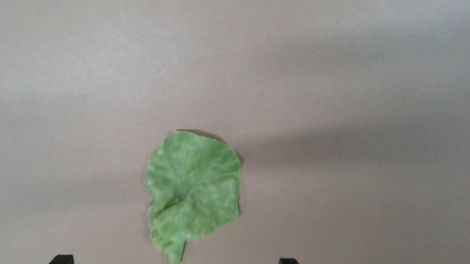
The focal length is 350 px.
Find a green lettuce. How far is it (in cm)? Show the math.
Position in the image: (193, 169)
Endpoints: (148, 220), (234, 150)
Size in pixels = sqrt((234 - 148)^2 + (220 - 150)^2) = 111 px
Real size: about 11.8 cm
Distance = focal length * real size / size in pixels = 350 * 11.8 / 111 = 37.2 cm
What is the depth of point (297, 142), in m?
0.34
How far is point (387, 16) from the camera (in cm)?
30.4
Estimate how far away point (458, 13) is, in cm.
29.8
